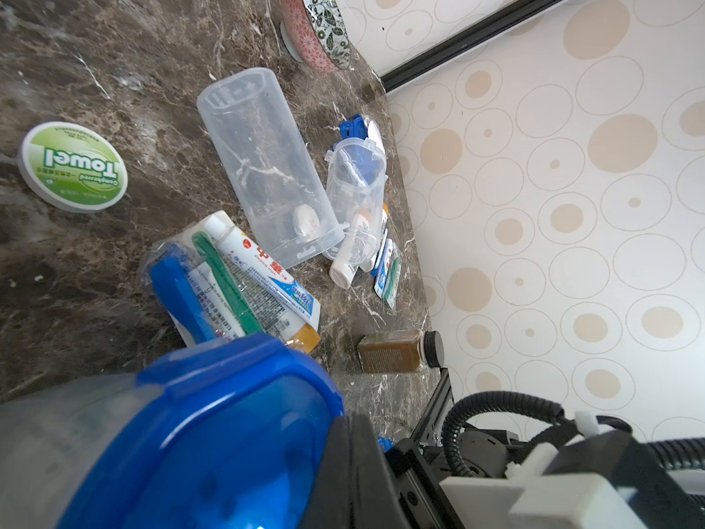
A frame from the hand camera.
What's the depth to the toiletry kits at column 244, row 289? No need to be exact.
203 millimeters.

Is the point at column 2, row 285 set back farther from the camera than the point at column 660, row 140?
no

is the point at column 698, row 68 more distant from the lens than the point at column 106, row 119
yes

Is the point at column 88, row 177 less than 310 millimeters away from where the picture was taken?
yes

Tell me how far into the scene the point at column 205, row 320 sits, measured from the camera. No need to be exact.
176 millimeters or so.

